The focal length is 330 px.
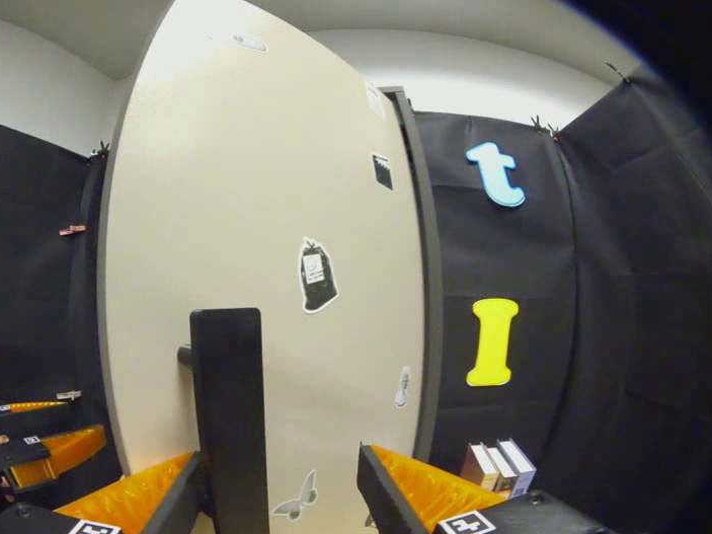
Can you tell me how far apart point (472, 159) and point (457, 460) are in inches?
41.40

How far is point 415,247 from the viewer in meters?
0.37

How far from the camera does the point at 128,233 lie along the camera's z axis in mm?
102

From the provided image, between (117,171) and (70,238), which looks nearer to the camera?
(117,171)

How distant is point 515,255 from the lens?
0.92m

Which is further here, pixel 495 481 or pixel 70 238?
pixel 70 238

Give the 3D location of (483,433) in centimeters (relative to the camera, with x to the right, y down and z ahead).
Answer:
(42.9, 54.0, 82.6)

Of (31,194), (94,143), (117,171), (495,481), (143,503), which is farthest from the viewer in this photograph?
(94,143)

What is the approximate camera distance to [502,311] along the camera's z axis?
0.89 meters

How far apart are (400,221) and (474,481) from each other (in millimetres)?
540

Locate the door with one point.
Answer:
(248, 188)

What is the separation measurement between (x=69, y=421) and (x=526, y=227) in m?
1.62

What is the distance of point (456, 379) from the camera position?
0.85 metres

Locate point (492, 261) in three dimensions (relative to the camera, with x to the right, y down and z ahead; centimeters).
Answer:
(41.0, -2.8, 91.1)

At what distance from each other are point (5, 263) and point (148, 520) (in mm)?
1108

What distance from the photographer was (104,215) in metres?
0.10

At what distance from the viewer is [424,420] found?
340 mm

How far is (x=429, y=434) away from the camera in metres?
0.34
